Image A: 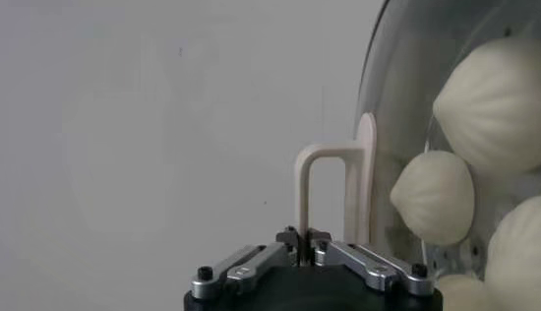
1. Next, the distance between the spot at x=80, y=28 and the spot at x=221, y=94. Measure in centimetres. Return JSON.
{"estimate_cm": 22.8}
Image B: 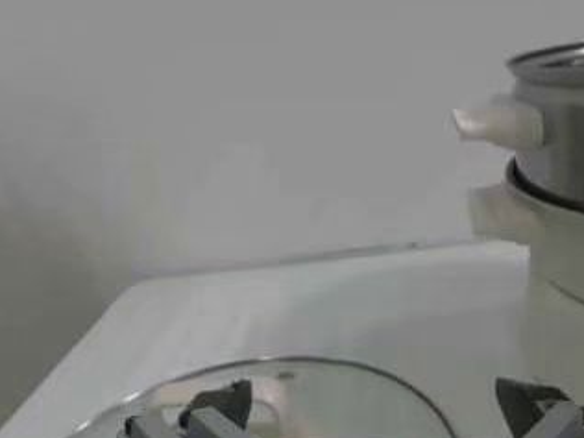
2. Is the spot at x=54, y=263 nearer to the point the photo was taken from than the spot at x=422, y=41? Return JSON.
{"estimate": false}
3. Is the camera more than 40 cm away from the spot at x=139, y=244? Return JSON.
{"estimate": true}
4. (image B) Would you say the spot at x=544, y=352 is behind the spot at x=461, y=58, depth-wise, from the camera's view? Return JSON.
{"estimate": false}
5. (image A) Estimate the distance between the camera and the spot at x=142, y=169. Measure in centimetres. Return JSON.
{"estimate_cm": 50.1}
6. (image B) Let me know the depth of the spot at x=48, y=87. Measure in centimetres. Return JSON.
{"estimate_cm": 69.9}
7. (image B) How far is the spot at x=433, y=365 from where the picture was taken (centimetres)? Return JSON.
{"estimate_cm": 46.0}
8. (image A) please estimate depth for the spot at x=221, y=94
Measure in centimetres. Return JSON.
{"estimate_cm": 49.0}
